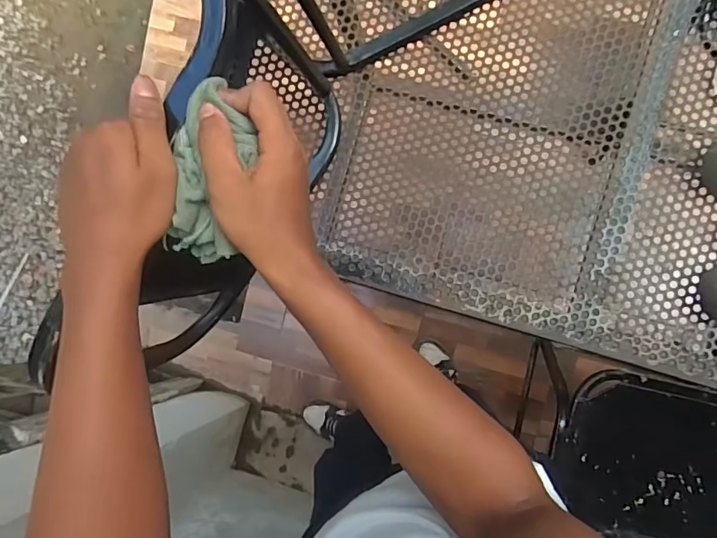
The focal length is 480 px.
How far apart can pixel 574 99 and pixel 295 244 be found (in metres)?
0.48

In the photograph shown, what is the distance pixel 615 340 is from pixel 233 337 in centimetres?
111.7

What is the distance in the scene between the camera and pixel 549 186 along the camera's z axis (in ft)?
2.04

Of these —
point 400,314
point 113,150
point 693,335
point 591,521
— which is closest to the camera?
point 113,150

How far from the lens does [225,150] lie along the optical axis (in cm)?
33.1

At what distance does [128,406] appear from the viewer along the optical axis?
1.005 ft

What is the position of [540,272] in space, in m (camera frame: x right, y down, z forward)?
(0.240, 0.005, 0.614)

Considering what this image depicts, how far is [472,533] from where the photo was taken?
0.33m

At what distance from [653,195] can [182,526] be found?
113.5cm

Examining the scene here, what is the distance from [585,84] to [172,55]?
135.8 cm

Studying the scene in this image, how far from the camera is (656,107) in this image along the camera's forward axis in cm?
60.0

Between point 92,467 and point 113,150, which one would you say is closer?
point 92,467

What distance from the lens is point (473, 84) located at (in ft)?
2.15

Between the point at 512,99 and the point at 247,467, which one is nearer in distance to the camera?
the point at 512,99

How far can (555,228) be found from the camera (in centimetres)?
61.7

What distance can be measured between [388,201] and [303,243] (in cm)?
34.8

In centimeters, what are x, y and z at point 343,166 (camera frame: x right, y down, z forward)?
(-1.7, -14.1, 68.2)

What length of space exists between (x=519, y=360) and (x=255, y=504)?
845 millimetres

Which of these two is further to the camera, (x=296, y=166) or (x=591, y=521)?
(x=591, y=521)

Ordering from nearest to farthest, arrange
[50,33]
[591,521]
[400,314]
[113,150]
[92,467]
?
[92,467] < [113,150] < [591,521] < [400,314] < [50,33]

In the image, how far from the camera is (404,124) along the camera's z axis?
2.197 ft

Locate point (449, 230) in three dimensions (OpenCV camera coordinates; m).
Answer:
(0.125, -0.051, 0.642)

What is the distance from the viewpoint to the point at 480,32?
65.8cm
